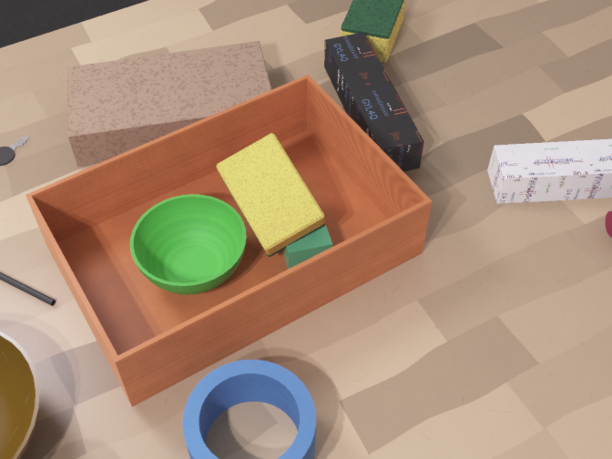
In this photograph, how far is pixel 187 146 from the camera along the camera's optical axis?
76.7cm

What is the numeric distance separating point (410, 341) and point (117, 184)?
31.0 cm

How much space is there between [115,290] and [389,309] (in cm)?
25.0

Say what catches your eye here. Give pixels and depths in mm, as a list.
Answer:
- sponge (270, 194): 704 mm
- key (6, 153): 833 mm
- box (372, 98): 828 mm

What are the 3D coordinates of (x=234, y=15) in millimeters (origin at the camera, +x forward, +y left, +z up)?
(985, 89, 266)

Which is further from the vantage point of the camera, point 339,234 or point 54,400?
point 339,234

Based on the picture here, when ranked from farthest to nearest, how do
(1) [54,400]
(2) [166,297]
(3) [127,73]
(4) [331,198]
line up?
(3) [127,73]
(4) [331,198]
(2) [166,297]
(1) [54,400]

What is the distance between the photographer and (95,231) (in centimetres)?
76.6

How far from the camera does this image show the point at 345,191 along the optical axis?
2.617ft

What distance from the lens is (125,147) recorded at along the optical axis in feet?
2.682

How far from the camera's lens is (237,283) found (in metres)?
0.727

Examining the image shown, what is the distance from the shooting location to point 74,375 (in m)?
0.671

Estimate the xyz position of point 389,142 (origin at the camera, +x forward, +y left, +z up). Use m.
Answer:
(0.788, -0.082, 0.086)

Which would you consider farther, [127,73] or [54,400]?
[127,73]

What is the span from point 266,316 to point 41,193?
0.233 metres

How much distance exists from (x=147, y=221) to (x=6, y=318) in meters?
0.153

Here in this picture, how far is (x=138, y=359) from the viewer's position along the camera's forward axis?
60.9 cm

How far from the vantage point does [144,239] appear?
0.725 m
